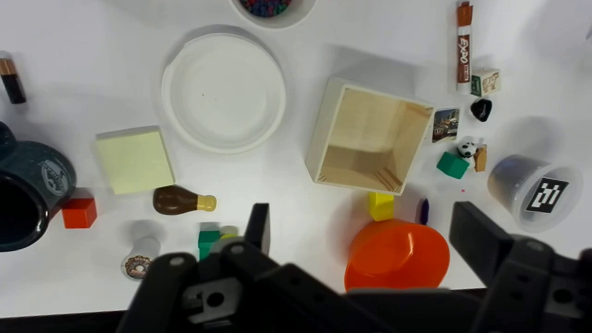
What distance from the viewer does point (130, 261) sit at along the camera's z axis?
17.72 inches

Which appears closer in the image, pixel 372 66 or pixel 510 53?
pixel 372 66

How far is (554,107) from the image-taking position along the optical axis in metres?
0.539

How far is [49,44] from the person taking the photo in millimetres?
377

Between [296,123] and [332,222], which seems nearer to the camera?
[296,123]

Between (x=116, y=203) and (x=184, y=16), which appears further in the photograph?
(x=116, y=203)

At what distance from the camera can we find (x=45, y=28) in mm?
371

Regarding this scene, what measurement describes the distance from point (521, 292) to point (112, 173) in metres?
0.462

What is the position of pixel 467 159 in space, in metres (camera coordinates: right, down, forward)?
(0.273, -0.015, 0.548)

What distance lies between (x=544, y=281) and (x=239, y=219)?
0.458m

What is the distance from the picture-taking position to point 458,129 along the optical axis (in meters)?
0.525

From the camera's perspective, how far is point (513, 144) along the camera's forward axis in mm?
555

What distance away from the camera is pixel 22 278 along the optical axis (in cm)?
49.4

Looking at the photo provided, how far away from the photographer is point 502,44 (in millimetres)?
480

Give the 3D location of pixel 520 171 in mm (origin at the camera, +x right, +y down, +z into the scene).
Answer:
(347, 4, 531)

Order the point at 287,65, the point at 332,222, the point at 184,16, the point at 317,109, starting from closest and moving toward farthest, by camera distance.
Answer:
the point at 184,16
the point at 287,65
the point at 317,109
the point at 332,222

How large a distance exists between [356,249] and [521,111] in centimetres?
33.5

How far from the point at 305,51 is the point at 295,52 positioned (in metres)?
0.013

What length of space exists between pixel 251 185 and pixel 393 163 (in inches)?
8.39

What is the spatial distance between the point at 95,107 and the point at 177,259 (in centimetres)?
38.3

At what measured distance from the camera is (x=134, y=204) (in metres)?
0.474

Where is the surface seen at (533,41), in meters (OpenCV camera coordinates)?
(0.338, -0.182, 0.487)

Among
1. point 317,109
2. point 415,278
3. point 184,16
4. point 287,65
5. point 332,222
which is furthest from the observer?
point 415,278
